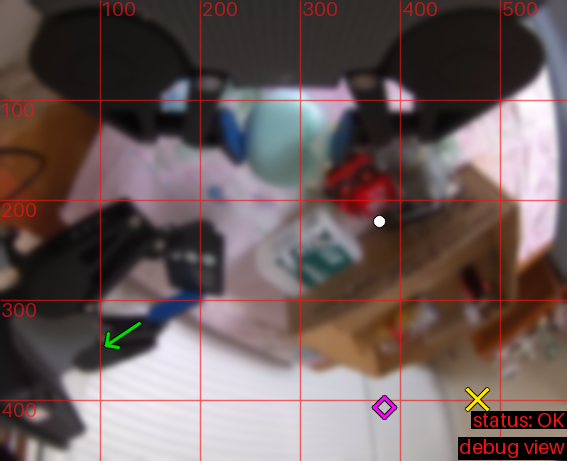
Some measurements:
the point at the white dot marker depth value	9.6 inches
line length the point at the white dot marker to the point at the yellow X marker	56.6 inches
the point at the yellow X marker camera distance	34.0 inches
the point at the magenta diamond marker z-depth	27.9 inches
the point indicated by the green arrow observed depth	5.8 inches
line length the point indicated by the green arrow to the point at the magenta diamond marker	36.2 inches
